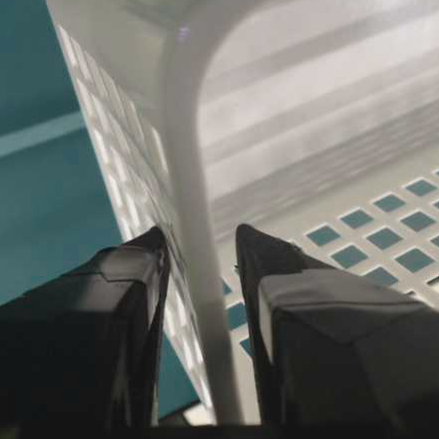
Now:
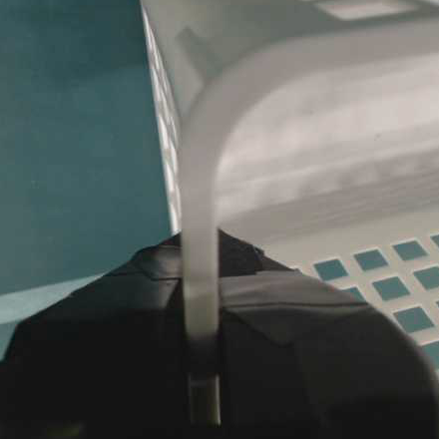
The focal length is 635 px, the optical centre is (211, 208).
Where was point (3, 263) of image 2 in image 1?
out of view
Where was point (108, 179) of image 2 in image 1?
out of view
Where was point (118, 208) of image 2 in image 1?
out of view
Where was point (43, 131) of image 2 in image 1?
out of view
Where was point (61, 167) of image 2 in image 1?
out of view
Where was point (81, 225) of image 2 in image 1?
out of view
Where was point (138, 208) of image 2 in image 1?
out of view
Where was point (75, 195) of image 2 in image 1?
out of view
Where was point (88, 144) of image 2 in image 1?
out of view
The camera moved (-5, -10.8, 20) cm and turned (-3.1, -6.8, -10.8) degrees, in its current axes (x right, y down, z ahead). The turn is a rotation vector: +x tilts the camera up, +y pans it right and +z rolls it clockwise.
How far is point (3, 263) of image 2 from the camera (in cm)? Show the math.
In image 1: out of view, so can't triangulate
Estimated depth ≈ 23.0 cm
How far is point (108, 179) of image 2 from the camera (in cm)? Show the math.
In image 1: out of view, so can't triangulate
Estimated depth ≈ 22.5 cm
